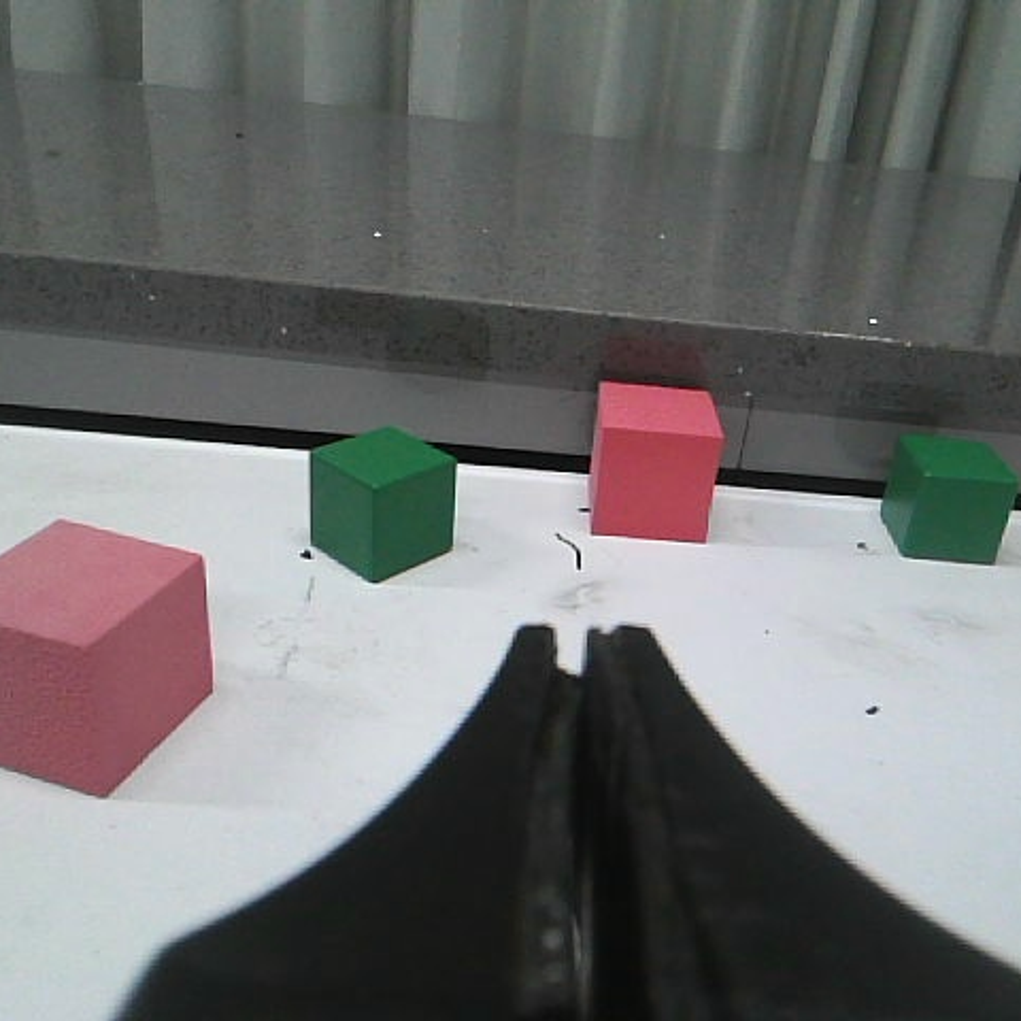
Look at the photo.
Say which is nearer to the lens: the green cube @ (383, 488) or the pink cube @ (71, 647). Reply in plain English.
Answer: From the camera's viewpoint, the closer of the green cube @ (383, 488) and the pink cube @ (71, 647) is the pink cube.
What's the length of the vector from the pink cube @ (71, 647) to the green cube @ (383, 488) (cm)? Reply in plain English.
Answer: The actual distance between the pink cube @ (71, 647) and the green cube @ (383, 488) is close to 15.5 cm.
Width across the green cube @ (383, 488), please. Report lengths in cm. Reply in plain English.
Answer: Side to side, the width of the green cube @ (383, 488) is about 6.3 cm.
